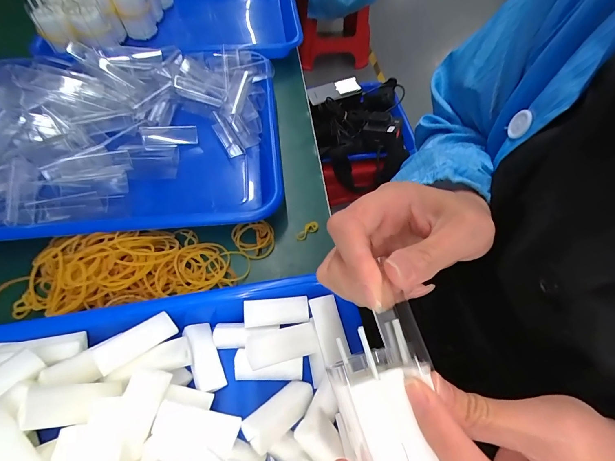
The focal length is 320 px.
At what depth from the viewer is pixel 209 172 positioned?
325mm

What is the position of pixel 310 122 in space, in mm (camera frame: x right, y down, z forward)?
(3, -125, 372)

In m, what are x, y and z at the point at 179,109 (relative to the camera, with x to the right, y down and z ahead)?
(-0.143, -0.135, 0.358)

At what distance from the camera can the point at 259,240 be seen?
0.28 m

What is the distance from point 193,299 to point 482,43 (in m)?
0.33

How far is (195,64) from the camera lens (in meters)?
0.35

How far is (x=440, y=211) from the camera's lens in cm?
17.8

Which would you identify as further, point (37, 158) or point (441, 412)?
point (37, 158)

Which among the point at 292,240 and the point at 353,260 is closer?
the point at 353,260

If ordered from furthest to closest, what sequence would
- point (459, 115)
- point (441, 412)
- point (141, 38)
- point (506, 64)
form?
point (141, 38) > point (459, 115) > point (506, 64) > point (441, 412)

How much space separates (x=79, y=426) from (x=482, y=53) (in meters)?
0.39

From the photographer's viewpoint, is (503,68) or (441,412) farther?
(503,68)

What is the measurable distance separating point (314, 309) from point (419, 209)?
98 mm

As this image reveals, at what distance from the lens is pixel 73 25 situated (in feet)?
1.18

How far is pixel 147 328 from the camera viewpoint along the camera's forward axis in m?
0.21

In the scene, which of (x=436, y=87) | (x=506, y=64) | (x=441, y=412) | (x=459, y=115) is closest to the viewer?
(x=441, y=412)

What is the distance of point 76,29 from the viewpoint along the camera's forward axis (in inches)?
14.35

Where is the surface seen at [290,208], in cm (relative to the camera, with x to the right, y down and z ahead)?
(-1.6, -2.1, 30.3)

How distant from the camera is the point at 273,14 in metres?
0.53

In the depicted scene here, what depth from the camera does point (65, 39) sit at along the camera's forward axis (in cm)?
36.9

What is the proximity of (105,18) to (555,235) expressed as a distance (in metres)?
0.49

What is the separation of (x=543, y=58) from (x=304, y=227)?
8.38 inches
